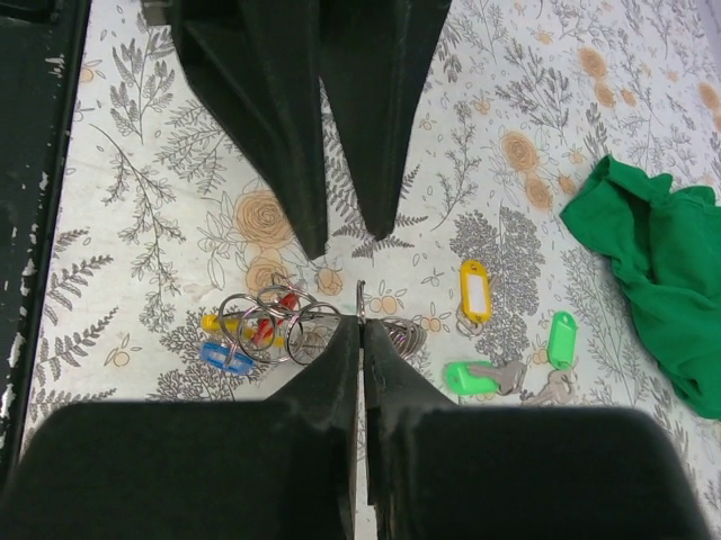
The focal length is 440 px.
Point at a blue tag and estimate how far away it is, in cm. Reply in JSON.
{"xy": [214, 353], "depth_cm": 24.4}
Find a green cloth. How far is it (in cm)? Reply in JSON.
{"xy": [659, 235], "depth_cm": 37.1}
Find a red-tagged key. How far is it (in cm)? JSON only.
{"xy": [288, 300], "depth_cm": 26.0}
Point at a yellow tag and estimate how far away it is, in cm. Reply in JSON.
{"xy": [474, 276], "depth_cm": 32.5}
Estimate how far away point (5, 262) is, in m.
0.221
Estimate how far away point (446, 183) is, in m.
0.344
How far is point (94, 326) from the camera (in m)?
0.228
